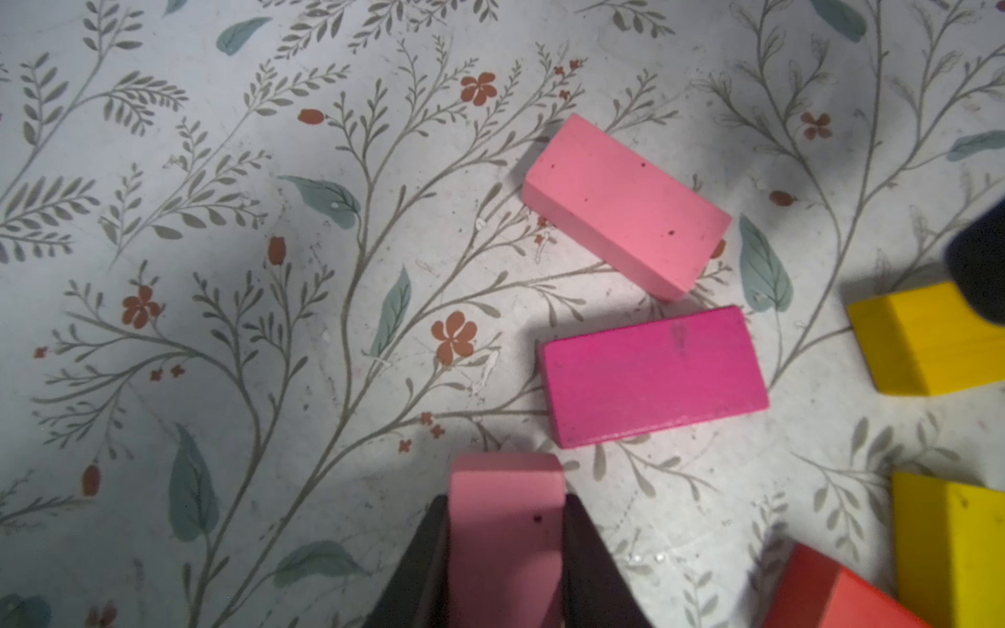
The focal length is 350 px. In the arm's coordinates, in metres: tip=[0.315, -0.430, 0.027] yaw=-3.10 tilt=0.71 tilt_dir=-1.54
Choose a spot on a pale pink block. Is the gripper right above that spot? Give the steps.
Pale pink block: at (506, 542)
Spot straight below the gripper: (502, 512)
Gap right in the picture: about 0.001 m
Gap up in the picture: about -0.002 m
Picture right, in the arm's axes = (cos(yaw), sin(yaw)) = (cos(-3.10), sin(-3.10)) = (-0.999, -0.042)
Picture up, in the arm's axes = (-sin(yaw), cos(yaw)) = (0.042, -0.999)
Move = gap right * picture right + gap up * picture up = 0.001 * (-0.999, -0.042) + (-0.002) * (0.042, -0.999) = (-0.001, 0.002) m
New position = tip + move = (0.315, -0.430) + (-0.001, 0.002) = (0.314, -0.428) m
Length of the move = sqrt((-0.001)^2 + 0.002^2) = 0.002 m
Lined up (within 0.02 m)? 0.002 < 0.02, so yes
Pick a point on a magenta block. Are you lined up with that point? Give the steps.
Magenta block: at (652, 375)
Spot straight below the gripper: (502, 512)
Gap right in the picture: about 0.042 m
Gap up in the picture: about 0.034 m
Picture right, in the arm's axes = (cos(yaw), sin(yaw)) = (cos(-3.10), sin(-3.10)) = (-0.999, -0.042)
Picture up, in the arm's axes = (-sin(yaw), cos(yaw)) = (0.042, -0.999)
Move = gap right * picture right + gap up * picture up = 0.042 * (-0.999, -0.042) + 0.034 * (0.042, -0.999) = (-0.041, -0.036) m
New position = tip + move = (0.315, -0.430) + (-0.041, -0.036) = (0.274, -0.466) m
Length of the move = sqrt((-0.041)^2 + (-0.036)^2) = 0.055 m
Lined up (within 0.02 m)? 0.055 >= 0.02, so no
